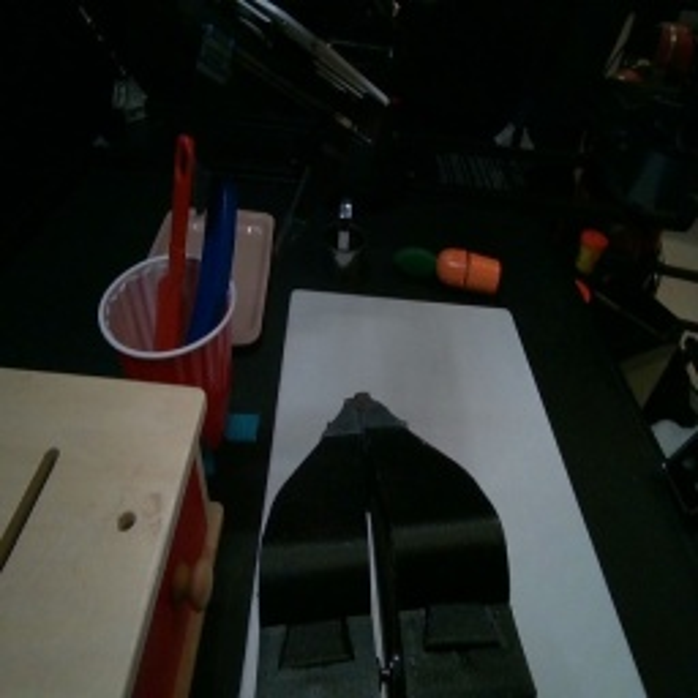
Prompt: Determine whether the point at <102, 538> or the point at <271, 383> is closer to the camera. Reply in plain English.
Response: The nearer one is the point at <102, 538>.

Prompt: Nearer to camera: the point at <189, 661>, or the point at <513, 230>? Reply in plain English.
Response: That would be the point at <189, 661>.

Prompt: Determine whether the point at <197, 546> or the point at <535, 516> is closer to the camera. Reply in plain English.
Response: The point at <197, 546>.

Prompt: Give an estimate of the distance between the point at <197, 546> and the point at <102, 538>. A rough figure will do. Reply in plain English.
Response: Around 0.08 m, point to point.

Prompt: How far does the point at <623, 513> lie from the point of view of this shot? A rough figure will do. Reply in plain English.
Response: Roughly 0.35 m from the viewpoint.

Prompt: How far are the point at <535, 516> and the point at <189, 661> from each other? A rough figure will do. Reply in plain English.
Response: I'd say 0.26 m.

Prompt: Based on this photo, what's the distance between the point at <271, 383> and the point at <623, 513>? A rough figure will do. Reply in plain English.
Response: Around 0.32 m.

